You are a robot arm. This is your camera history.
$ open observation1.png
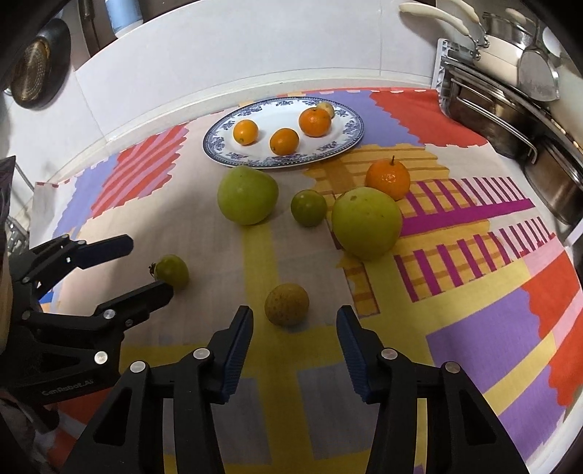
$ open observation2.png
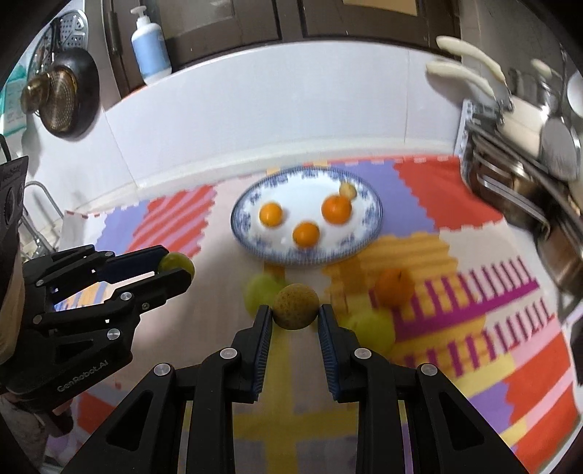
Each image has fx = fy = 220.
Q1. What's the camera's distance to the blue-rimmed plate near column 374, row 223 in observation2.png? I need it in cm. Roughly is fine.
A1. 28 centimetres

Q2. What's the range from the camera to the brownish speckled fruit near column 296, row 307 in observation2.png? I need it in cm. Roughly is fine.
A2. 12 centimetres

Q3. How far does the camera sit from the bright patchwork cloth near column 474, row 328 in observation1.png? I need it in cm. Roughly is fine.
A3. 12 centimetres

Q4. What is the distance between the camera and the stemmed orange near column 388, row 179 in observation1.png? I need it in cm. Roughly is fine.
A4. 17 centimetres

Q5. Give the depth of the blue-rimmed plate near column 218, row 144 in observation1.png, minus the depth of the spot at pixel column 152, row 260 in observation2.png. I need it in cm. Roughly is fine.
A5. 12 centimetres

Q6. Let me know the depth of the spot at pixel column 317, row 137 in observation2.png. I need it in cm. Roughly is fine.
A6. 38 centimetres

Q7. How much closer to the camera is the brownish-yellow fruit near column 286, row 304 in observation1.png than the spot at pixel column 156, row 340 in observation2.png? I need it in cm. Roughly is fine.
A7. 9 centimetres

